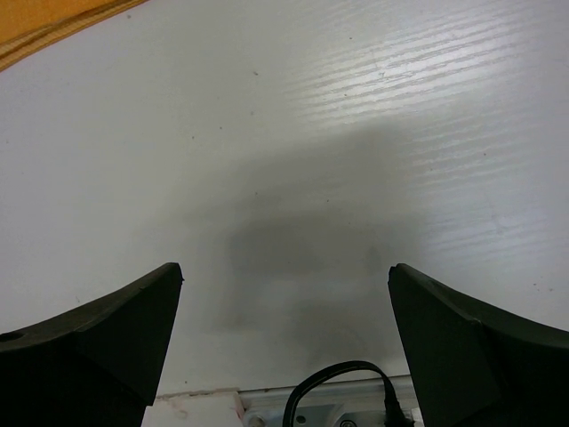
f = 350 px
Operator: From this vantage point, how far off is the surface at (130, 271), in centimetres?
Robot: 22.6 cm or so.
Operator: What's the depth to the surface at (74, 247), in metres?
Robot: Estimated at 0.231 m.
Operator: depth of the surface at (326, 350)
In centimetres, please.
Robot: Roughly 21.2 cm.
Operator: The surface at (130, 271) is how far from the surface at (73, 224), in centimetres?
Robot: About 4.8 cm apart.
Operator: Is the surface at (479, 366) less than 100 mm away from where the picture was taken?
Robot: yes
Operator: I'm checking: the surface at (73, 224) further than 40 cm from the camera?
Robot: no
